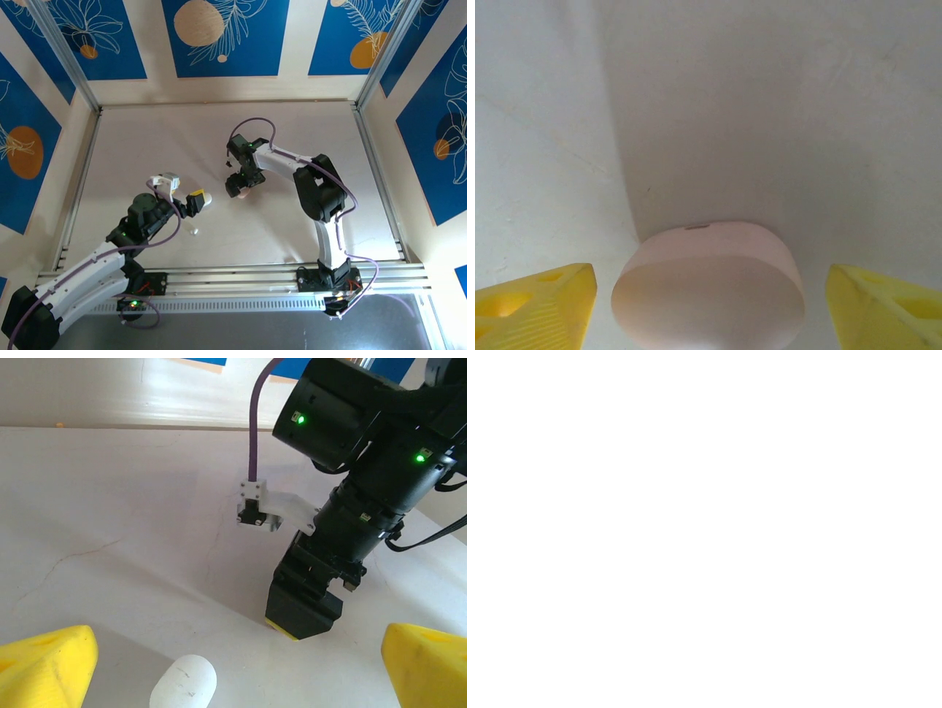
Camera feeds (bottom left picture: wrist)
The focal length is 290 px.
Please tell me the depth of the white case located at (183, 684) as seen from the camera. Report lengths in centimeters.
21.5 cm
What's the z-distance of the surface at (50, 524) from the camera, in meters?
0.325 m
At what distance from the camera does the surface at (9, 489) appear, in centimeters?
34.6 cm
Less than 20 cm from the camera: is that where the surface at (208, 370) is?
no
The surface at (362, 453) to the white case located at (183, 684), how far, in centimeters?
22.0 cm
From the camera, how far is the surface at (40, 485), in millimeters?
366 mm
